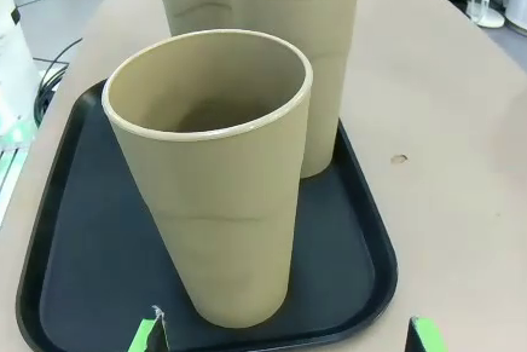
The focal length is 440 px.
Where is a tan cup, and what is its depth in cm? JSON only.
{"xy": [206, 108], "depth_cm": 22.7}
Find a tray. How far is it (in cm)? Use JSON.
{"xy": [98, 265], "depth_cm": 30.0}
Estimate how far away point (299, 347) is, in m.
0.25
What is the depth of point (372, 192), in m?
0.35
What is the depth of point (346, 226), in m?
0.32
